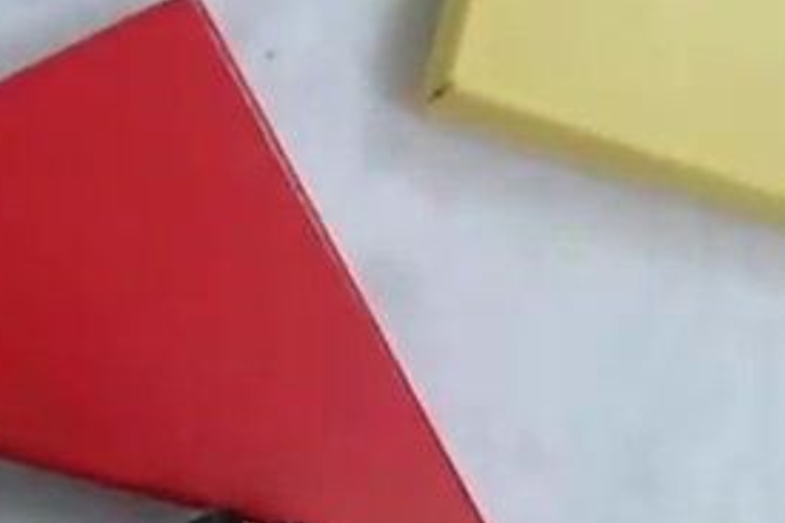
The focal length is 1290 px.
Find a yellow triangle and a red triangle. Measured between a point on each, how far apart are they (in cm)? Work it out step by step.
Yellow triangle: pixel (695, 7), depth ≈ 13.9 cm
Red triangle: pixel (41, 292), depth ≈ 12.5 cm
Difference in the image plane ≈ 7.4 cm
Depth difference = 13.9 - 12.5 = 1.4 cm
Distance = sqrt(difference in the image plane^2 + depth difference^2) = sqrt(7.4^2 + 1.4^2) = 7.5 cm
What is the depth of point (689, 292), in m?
0.149
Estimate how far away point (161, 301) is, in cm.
12.8
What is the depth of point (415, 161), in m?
0.143
